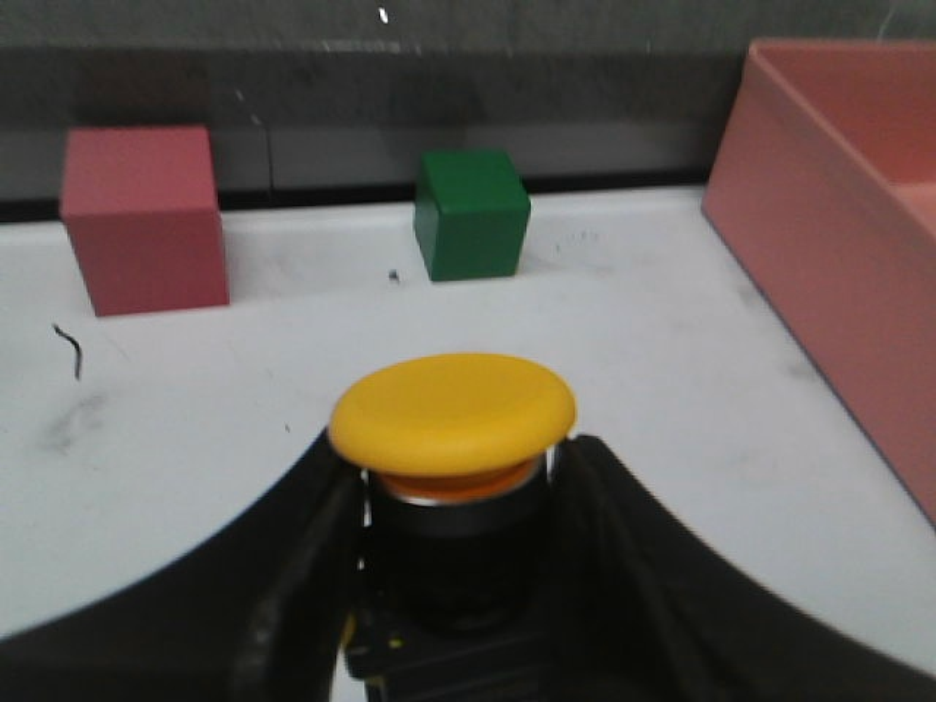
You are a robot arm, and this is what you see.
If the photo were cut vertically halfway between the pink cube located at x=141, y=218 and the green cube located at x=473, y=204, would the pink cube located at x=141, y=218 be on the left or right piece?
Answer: Left.
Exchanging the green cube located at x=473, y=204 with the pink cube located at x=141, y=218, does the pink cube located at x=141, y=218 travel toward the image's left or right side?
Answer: Right.
